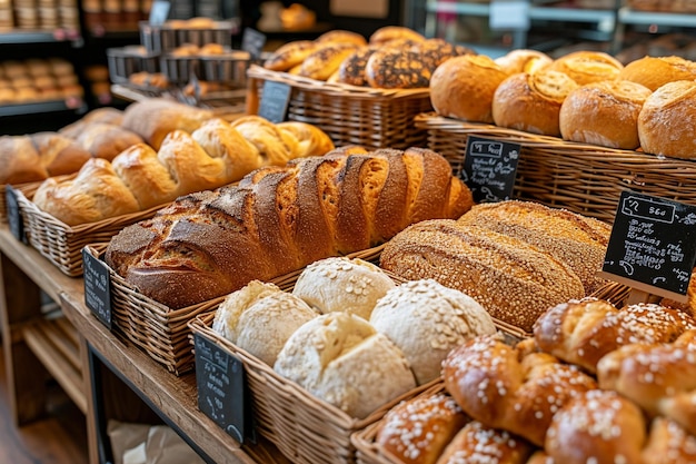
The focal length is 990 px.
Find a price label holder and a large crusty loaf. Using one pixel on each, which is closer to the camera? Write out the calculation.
Price label holder: pixel (222, 390), depth ~ 83.3 cm
Large crusty loaf: pixel (284, 221), depth ~ 99.5 cm
Compare the depths: 83.3 < 99.5
Answer: price label holder
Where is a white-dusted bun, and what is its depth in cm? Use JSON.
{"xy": [346, 364], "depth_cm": 76.3}
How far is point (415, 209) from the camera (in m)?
1.066
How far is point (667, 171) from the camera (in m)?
0.970
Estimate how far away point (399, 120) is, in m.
1.250
